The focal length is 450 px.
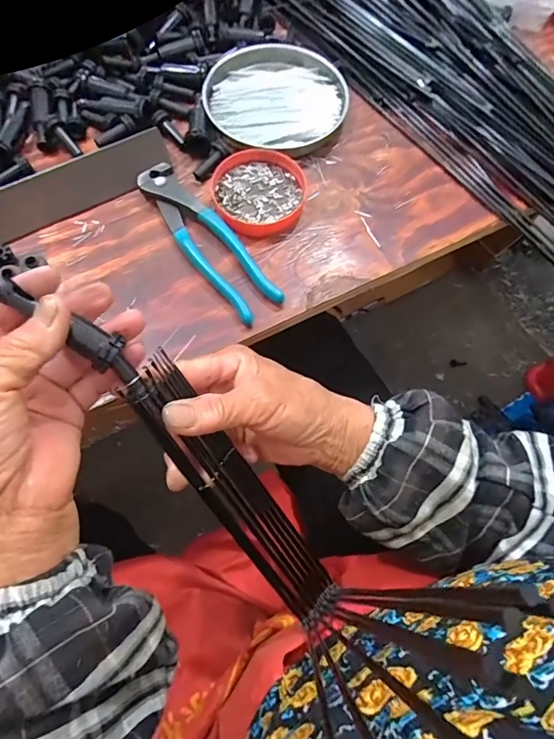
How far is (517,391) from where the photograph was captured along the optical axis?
1170mm

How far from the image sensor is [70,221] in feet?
1.251

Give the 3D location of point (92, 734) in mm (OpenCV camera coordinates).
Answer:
(-84, 166, 204)

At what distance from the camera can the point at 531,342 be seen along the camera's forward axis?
123.5 cm

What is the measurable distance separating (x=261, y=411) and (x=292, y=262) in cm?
16.1

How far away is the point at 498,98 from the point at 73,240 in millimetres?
403

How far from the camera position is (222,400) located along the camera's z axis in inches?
10.40

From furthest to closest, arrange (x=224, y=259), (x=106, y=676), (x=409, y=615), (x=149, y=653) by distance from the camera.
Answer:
(x=224, y=259) → (x=409, y=615) → (x=149, y=653) → (x=106, y=676)

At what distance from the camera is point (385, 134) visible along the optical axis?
1.418 feet

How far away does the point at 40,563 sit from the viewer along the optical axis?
0.206 metres

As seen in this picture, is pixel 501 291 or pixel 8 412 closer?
pixel 8 412

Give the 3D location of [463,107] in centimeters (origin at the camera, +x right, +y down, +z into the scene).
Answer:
(17.5, -24.6, 42.2)

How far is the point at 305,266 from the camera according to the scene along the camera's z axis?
37.6cm

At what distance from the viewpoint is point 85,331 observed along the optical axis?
24.2cm

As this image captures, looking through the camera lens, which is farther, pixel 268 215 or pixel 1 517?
pixel 268 215

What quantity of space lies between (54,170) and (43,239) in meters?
0.067

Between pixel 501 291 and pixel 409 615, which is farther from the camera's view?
pixel 501 291

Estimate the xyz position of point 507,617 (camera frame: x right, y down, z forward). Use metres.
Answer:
(0.110, 0.118, 0.213)

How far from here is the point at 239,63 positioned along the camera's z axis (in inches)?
17.81

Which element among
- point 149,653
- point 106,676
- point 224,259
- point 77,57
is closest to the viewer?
point 106,676

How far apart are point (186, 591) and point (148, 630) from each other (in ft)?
0.965

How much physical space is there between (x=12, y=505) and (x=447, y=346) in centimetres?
120.4

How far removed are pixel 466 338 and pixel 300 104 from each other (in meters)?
0.986
